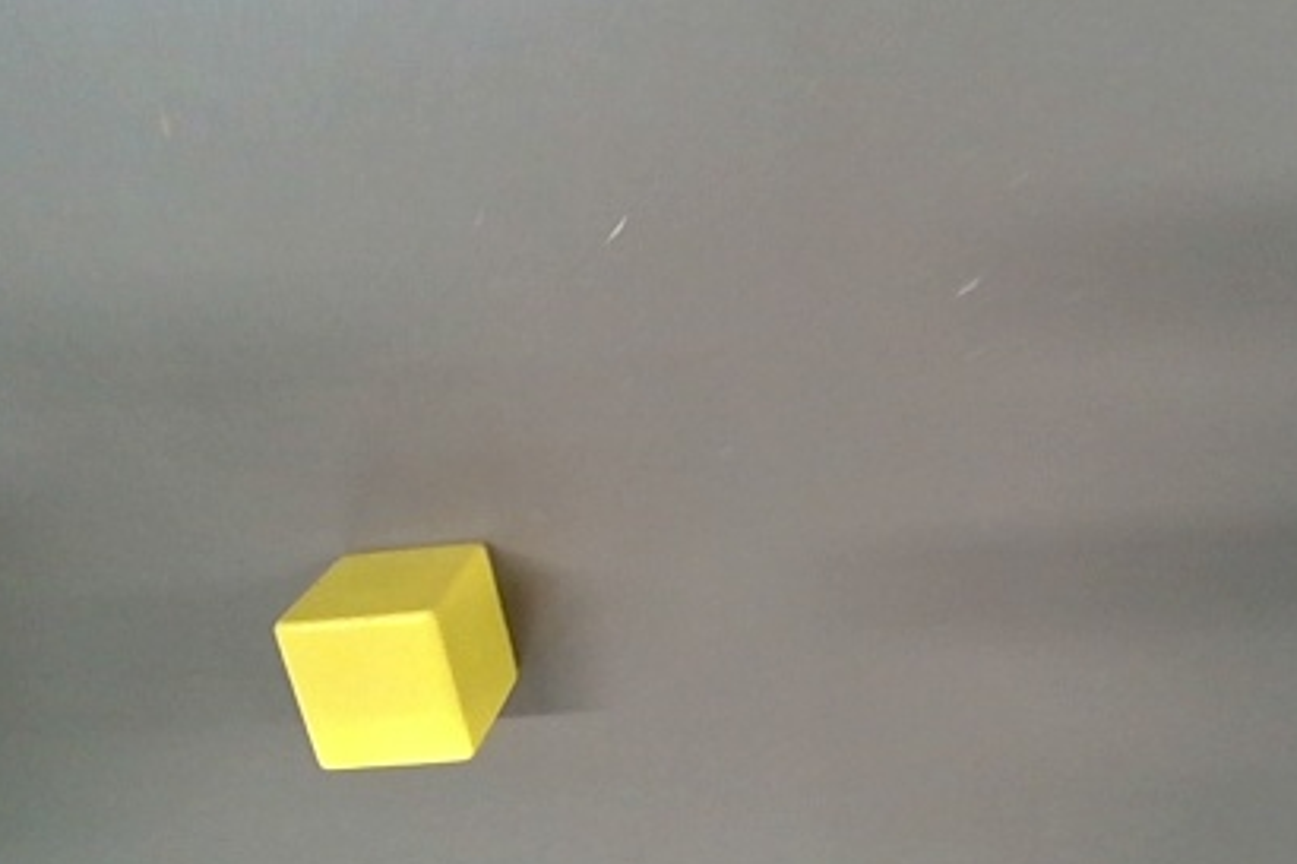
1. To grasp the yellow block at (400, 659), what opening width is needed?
66mm
